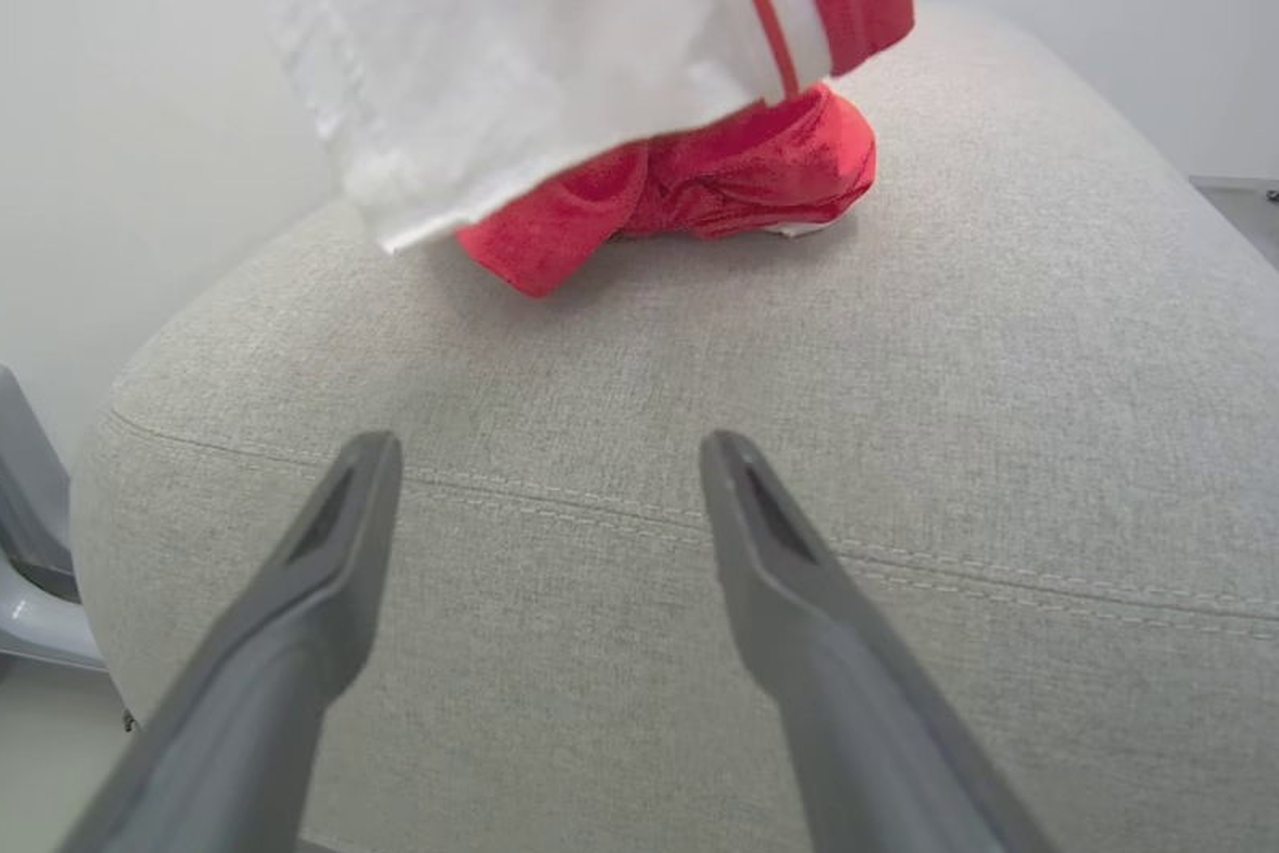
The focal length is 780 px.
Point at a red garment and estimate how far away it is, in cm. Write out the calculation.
Location: (768, 169)
Edges: (477, 261), (873, 137)
Apparent span = sqrt((873 - 477)**2 + (261 - 137)**2) = 415 px
Real span ~ 17.0 cm
Distance = focal length * real span / apparent span = 780 * 17.0 / 415 = 32.0 cm
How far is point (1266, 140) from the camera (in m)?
1.118
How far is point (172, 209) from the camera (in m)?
0.715
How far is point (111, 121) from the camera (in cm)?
63.9
